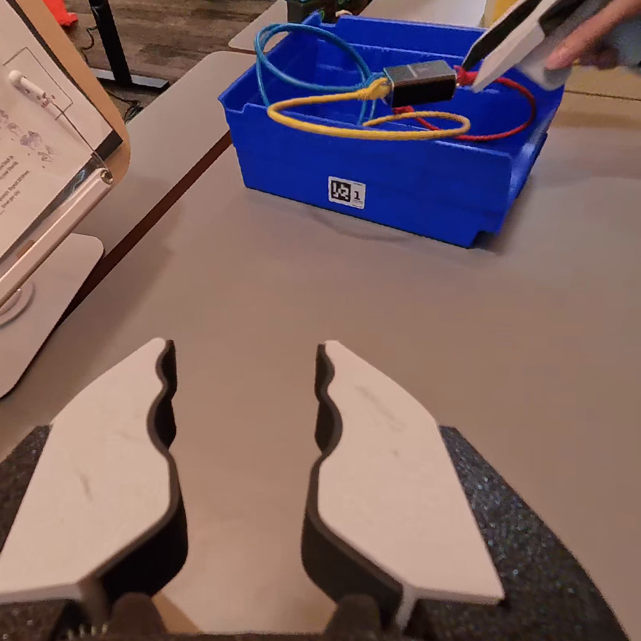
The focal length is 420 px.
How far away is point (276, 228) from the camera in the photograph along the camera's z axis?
0.485 meters

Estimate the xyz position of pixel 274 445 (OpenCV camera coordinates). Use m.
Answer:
(-0.038, 0.099, 0.321)

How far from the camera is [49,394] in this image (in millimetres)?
341

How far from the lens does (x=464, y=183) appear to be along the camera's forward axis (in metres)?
0.412

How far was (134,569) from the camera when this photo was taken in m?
0.058

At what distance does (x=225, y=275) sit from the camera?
0.438 m

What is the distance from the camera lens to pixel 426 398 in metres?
0.354

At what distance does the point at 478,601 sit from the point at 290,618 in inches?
9.55

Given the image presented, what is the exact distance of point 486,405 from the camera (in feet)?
1.158

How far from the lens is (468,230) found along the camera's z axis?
17.65 inches

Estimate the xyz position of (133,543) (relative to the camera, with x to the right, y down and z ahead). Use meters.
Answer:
(-0.029, 0.035, 0.058)

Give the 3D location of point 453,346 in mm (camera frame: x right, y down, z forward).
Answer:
(109, 26, 388)

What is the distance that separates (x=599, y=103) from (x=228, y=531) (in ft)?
2.214

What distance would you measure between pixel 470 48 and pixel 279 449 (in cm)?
47.7

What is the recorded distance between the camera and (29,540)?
0.056 m

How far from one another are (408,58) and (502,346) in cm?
36.4
